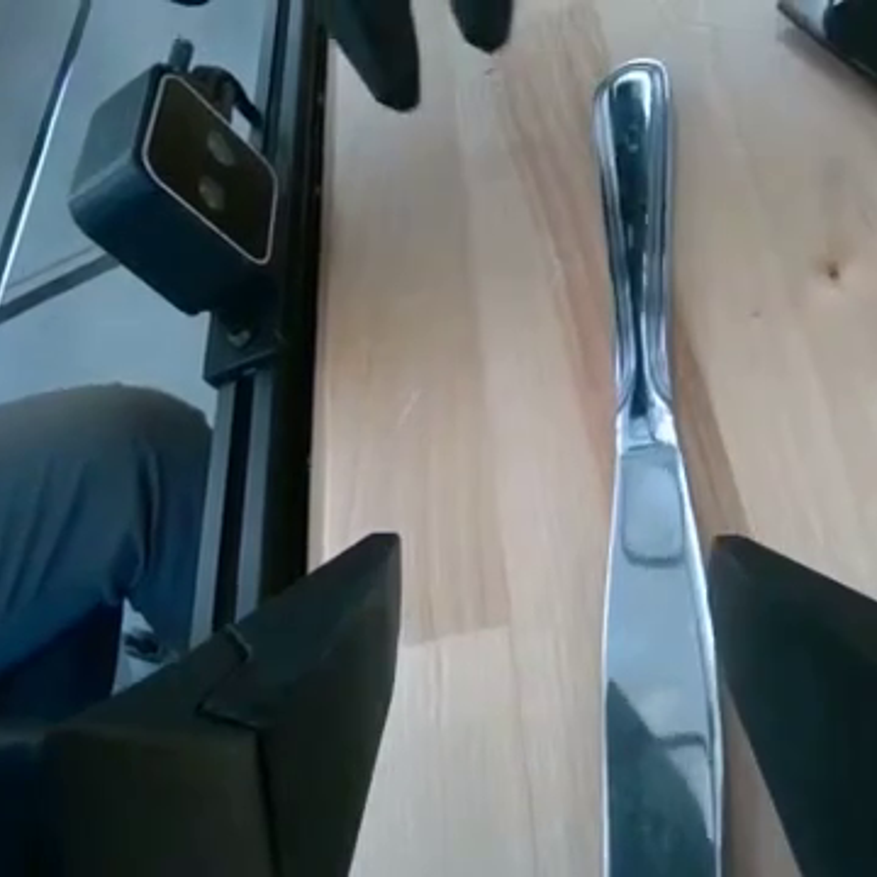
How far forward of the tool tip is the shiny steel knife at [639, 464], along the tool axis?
Roughly 0.043 m ahead of the tips.

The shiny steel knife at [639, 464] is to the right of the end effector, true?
Yes.

